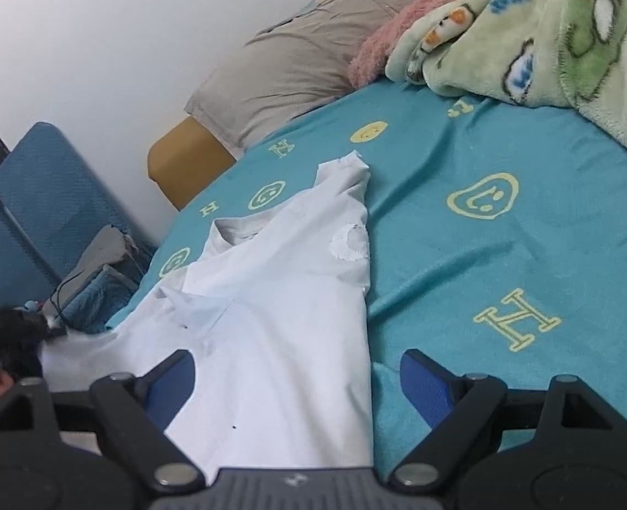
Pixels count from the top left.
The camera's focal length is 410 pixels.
### what is distance of point x=77, y=131 to the camera
A. 115 cm B. 76 cm C. 174 cm D. 50 cm
A

### what is distance of point x=73, y=52 to the camera
A. 49 cm B. 24 cm C. 213 cm D. 103 cm
D

### what is distance of point x=135, y=83 to the camera
A. 178 cm B. 110 cm C. 42 cm D. 68 cm
B

